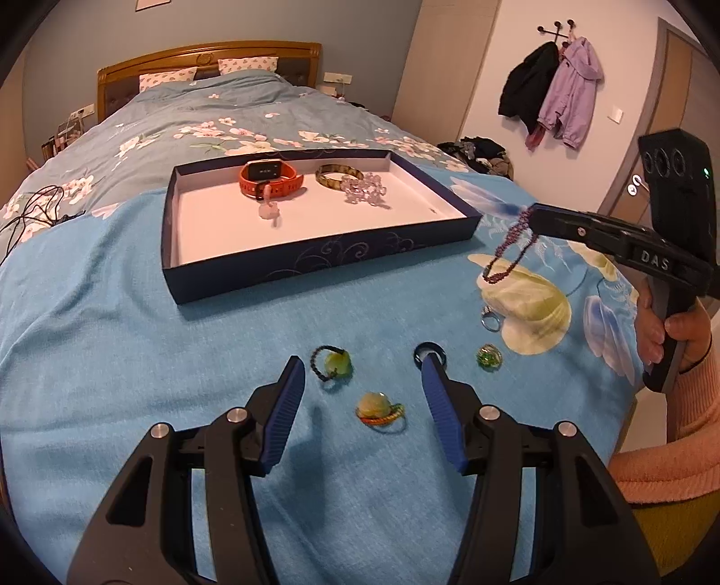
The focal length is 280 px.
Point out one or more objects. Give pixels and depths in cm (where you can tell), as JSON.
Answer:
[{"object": "greenish bangle", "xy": [338, 176]}, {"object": "clear crystal bracelet", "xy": [364, 189]}, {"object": "dark cord", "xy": [334, 362]}, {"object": "strand", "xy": [513, 251]}, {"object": "blue bedspread", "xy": [134, 338], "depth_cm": 12.9}, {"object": "blue ring", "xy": [429, 351]}]

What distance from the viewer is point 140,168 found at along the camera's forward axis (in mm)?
366

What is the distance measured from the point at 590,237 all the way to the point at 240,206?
296 mm

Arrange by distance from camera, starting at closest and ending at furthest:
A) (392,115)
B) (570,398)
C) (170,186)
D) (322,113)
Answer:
(570,398), (170,186), (322,113), (392,115)

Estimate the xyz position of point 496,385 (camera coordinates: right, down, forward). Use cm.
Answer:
(9.0, 6.5, 16.4)

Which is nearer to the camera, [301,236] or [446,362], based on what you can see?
[446,362]

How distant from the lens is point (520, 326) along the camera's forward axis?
0.690 feet

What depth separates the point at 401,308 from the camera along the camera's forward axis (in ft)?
0.65

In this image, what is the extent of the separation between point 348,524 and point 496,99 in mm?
2134

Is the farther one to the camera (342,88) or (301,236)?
(342,88)

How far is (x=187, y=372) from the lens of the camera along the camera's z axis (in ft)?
0.42

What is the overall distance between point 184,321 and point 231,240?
8.6 centimetres

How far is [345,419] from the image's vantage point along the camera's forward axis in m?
0.13

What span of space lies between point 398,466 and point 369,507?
27mm

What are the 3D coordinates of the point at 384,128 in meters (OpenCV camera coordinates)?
(0.091, -0.683, 1.025)

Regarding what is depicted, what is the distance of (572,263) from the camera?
1.042 feet

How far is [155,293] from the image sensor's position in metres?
0.16

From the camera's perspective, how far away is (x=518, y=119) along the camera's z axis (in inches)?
52.31
